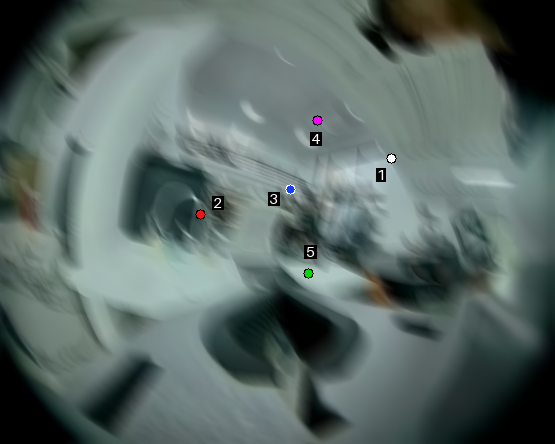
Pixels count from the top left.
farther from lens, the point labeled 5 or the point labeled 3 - The point labeled 3
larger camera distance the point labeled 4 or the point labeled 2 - The point labeled 4
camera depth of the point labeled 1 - 1.84 metres
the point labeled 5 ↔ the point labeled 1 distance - 2.63 metres
